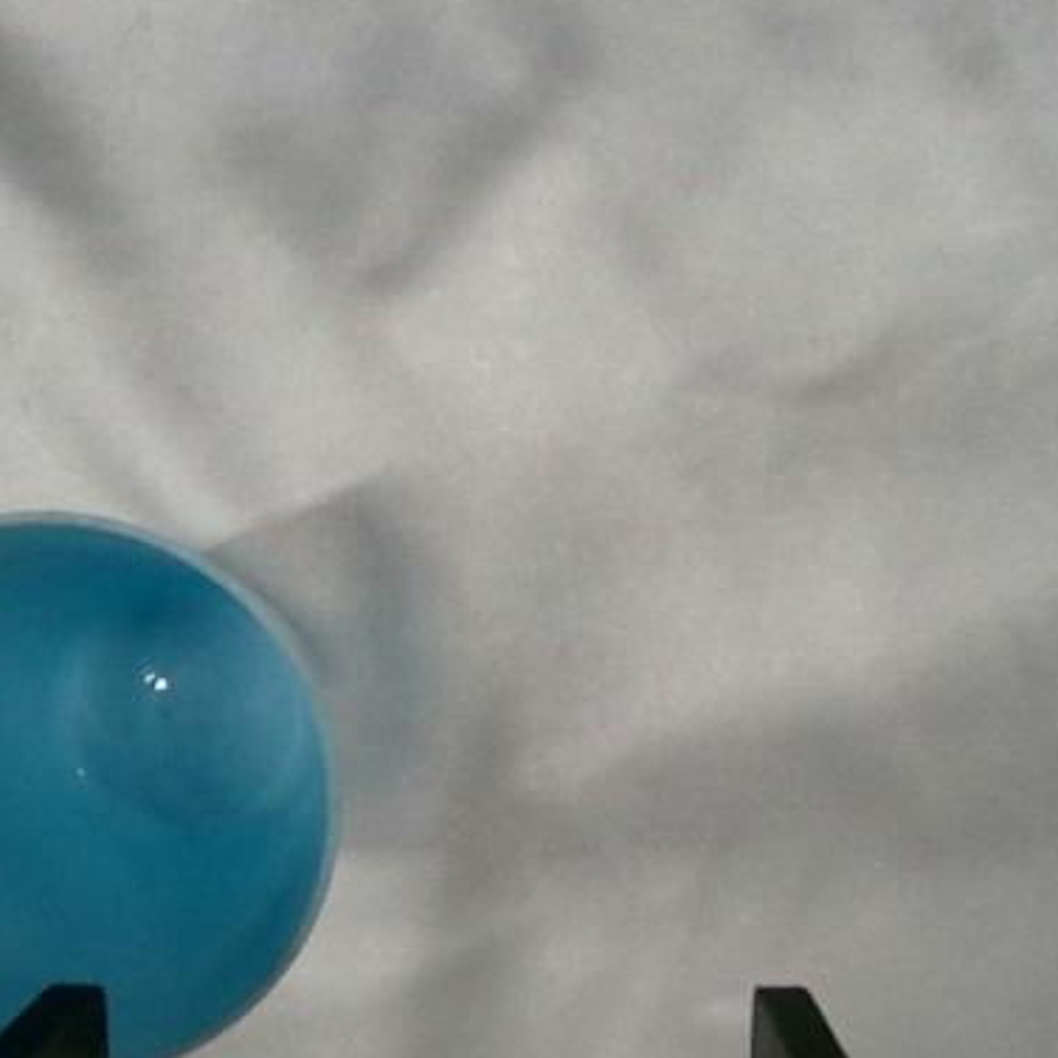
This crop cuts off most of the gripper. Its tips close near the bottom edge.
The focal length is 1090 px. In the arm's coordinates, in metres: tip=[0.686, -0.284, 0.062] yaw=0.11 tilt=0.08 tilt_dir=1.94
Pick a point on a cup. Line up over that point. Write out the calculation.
Cup: at (43, 789)
Going straight down, the gripper lands at: (457, 921)
Gap right in the picture: about -0.078 m
Gap up in the picture: about 0.031 m
Picture right, in the arm's axes = (cos(yaw), sin(yaw)) = (cos(0.11), sin(0.11)) = (0.994, 0.110)
Picture up, in the arm's axes = (-sin(yaw), cos(yaw)) = (-0.110, 0.994)
Move = gap right * picture right + gap up * picture up = -0.078 * (0.994, 0.110) + 0.031 * (-0.110, 0.994) = (-0.081, 0.022) m
New position = tip + move = (0.686, -0.284) + (-0.081, 0.022) = (0.605, -0.262) m
Distance to move = sqrt((-0.081)^2 + 0.022^2) = 0.084 m
Lined up before the move (within 0.02 m)? 0.084 >= 0.02, so no
